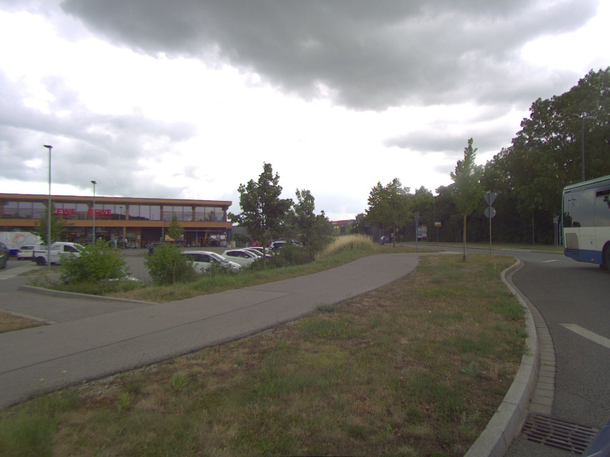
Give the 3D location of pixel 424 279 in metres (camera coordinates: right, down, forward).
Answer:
(3.22, 1.32, 10.06)

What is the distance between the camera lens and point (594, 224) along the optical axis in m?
11.9

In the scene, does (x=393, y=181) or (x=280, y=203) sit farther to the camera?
(x=393, y=181)

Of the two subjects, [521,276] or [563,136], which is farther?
[563,136]

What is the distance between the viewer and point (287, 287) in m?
9.27

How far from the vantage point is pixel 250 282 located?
34.6 feet

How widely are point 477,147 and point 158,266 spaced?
45.2 feet

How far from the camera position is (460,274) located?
427 inches

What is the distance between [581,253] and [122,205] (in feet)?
222

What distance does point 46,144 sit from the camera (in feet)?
86.3

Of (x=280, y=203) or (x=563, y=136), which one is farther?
(x=563, y=136)

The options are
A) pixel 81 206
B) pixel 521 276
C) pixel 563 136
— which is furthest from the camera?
pixel 81 206

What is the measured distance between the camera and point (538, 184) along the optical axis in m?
35.7

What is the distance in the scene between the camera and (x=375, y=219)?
40.0 meters

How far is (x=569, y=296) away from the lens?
25.5 ft

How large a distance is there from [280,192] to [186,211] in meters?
54.7

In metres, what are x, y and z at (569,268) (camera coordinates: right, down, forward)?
(9.18, 1.33, 12.71)

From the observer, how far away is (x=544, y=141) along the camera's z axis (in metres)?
42.7

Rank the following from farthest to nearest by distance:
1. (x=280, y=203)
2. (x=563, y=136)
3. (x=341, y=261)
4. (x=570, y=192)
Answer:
(x=563, y=136)
(x=280, y=203)
(x=341, y=261)
(x=570, y=192)

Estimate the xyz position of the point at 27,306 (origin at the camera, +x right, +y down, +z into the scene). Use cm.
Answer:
(-574, 156, 817)

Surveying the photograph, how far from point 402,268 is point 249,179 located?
9606 millimetres

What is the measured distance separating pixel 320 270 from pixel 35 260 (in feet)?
94.3

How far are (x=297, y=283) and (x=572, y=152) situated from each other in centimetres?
3715
